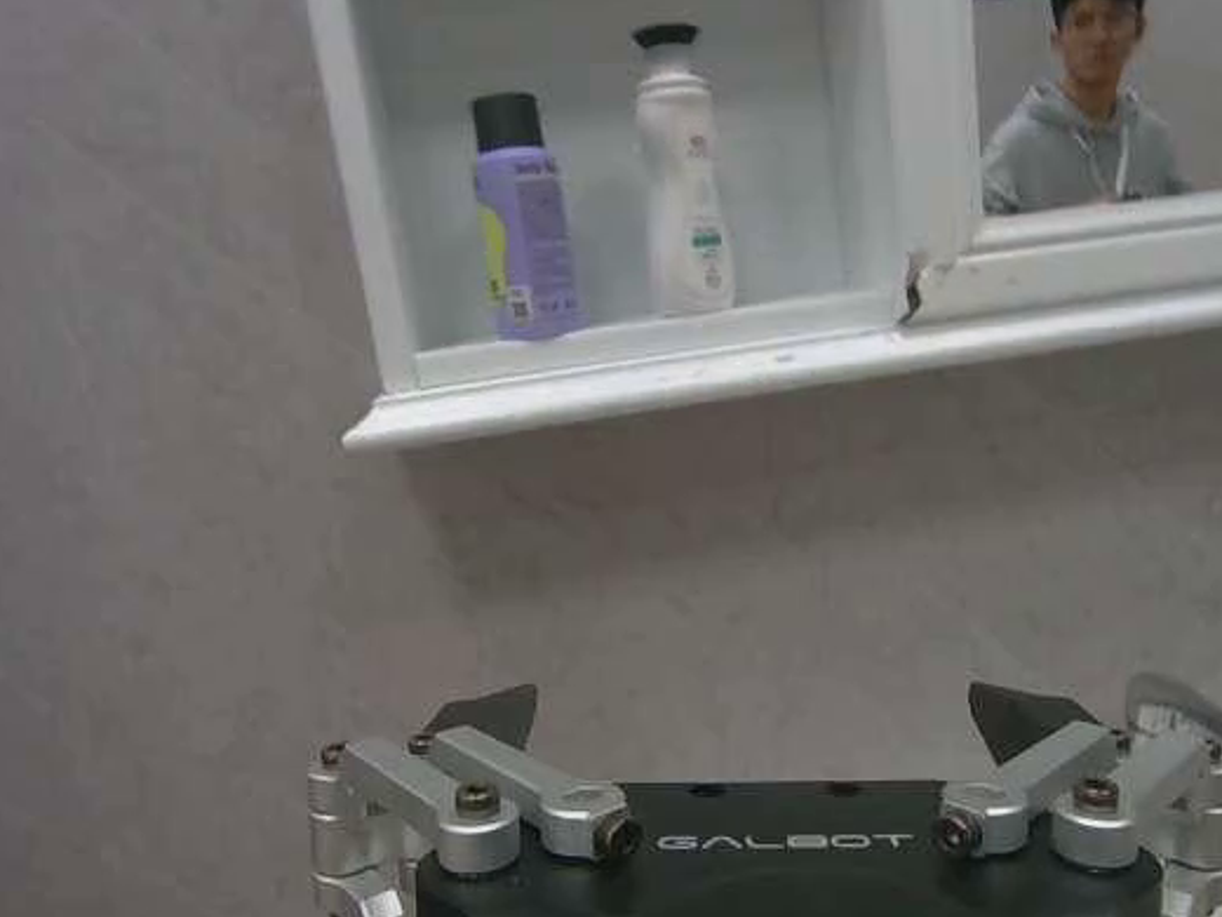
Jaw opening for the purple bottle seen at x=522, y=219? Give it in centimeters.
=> Around 4.1 cm
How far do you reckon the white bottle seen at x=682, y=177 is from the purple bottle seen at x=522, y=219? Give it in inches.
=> Around 3.4 in
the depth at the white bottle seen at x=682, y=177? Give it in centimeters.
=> Around 48.1 cm
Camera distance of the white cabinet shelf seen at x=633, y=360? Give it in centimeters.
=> Around 48.3 cm
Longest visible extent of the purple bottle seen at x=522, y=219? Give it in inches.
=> Around 4.8 in
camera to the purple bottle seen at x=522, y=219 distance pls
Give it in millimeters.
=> Around 467 mm
